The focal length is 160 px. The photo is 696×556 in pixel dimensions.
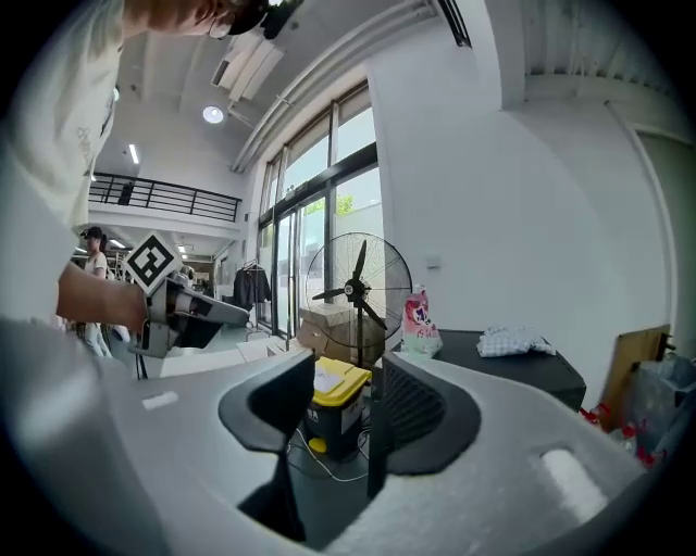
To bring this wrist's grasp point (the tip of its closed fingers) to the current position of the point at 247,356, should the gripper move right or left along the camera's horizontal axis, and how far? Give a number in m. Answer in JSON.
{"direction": "left", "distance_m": 1.394}

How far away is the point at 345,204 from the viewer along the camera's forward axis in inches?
76.82

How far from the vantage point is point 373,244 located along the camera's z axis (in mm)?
1036

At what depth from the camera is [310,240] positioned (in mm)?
2314

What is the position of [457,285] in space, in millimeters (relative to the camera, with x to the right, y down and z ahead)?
(691, 77, 930)

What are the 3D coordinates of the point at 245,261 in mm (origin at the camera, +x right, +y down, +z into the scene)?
(-2307, -265, 3319)

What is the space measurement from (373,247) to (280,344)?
1242 millimetres

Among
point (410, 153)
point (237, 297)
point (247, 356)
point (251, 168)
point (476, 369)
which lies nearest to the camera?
point (476, 369)

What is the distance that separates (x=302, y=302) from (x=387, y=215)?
1.755 metres

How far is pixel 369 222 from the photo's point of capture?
1725mm

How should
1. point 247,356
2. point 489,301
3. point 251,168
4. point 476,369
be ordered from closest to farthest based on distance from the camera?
point 476,369 → point 489,301 → point 247,356 → point 251,168

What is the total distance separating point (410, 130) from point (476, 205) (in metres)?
0.872

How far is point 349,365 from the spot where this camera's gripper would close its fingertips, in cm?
102.6

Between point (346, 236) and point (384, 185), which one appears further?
point (384, 185)

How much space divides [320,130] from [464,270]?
318.0 centimetres

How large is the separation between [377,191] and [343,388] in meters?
1.777

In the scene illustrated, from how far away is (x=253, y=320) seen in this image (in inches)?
131.67

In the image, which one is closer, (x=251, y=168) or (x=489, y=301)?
(x=489, y=301)

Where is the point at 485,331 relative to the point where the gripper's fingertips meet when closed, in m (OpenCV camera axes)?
(0.609, 0.206, 0.468)

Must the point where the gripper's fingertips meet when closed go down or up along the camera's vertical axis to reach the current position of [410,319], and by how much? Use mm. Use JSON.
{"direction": "down", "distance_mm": 93}

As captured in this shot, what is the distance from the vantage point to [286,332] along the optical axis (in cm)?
268.1

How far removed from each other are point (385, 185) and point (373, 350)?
5.801 ft

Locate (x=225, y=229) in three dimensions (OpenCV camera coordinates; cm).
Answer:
(-322.0, -114.1, 365.3)

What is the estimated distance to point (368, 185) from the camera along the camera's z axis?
1.746m

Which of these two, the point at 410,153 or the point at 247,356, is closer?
the point at 410,153

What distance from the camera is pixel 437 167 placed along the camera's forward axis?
98.2 centimetres

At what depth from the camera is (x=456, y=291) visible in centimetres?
93.3
